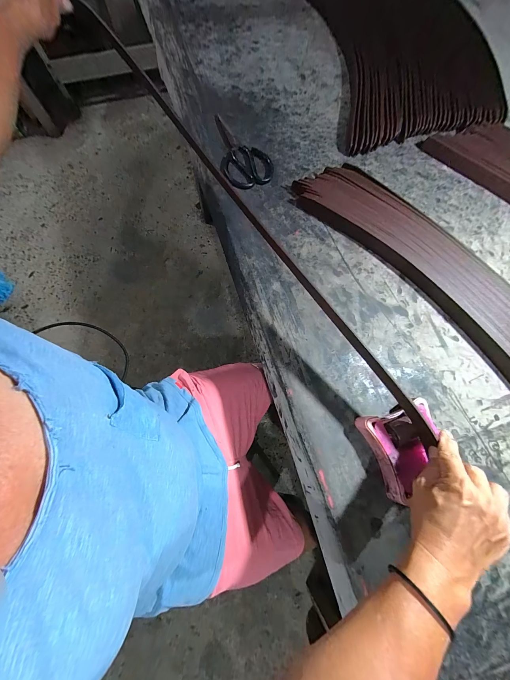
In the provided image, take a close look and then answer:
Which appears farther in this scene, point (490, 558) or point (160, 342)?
point (160, 342)

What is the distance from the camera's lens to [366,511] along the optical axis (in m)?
0.349

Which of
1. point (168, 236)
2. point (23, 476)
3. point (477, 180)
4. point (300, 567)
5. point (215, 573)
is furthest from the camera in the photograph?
point (168, 236)

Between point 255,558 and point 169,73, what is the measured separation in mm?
1159

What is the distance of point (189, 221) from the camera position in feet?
4.738

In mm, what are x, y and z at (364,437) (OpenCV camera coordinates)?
(169, 150, 375)

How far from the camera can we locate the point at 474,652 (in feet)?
1.004

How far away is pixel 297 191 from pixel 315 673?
66.4cm

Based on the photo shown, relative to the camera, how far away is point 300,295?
0.453 m

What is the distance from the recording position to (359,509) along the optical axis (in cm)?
34.8

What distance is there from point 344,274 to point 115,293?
122.0cm

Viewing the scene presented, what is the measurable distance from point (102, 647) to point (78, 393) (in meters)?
0.177

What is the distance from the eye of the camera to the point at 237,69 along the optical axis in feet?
2.152

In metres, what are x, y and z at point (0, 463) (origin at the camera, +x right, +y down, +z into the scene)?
(-0.157, 0.077, 0.151)

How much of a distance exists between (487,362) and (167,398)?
1.905 ft

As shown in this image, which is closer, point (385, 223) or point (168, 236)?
point (385, 223)

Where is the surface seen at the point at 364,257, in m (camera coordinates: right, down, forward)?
(0.217, -0.163, 0.484)

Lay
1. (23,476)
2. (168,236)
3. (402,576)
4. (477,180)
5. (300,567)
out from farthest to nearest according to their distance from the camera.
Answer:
1. (168,236)
2. (300,567)
3. (477,180)
4. (402,576)
5. (23,476)

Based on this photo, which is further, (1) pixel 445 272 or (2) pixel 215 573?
(1) pixel 445 272

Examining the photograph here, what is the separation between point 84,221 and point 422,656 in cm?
188.5

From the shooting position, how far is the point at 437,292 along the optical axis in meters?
0.453

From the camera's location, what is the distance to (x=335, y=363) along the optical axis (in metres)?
0.417

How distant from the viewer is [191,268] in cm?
133.4
